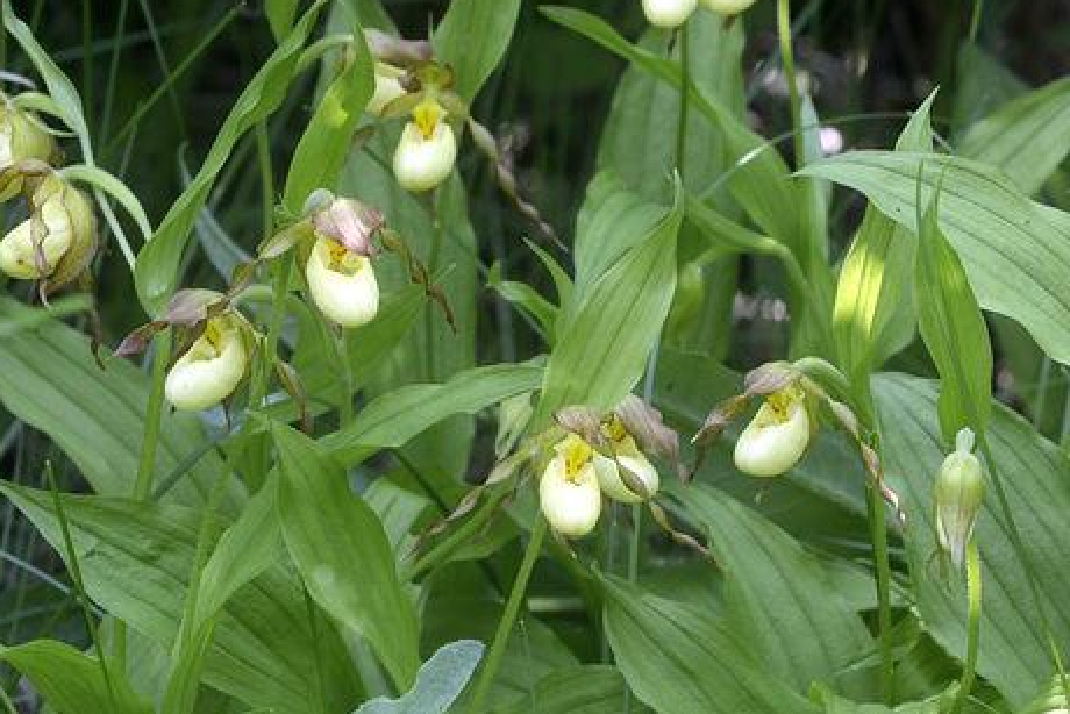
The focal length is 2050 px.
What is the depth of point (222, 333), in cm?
62.3
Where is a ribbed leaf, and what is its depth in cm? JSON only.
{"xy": [154, 598], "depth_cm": 66.5}
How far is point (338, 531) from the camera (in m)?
0.633
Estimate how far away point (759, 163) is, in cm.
81.7
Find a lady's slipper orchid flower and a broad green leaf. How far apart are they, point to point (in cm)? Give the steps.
Lady's slipper orchid flower: at (957, 501), depth ~ 59.1 cm
Broad green leaf: at (215, 161), depth ~ 62.6 cm
Gap in the image plane ~ 23.8 cm
Depth gap = 62.6 - 59.1 = 3.5 cm
Distance = sqrt(gap in the image plane**2 + depth gap**2) = sqrt(23.8**2 + 3.5**2) = 24.1 cm
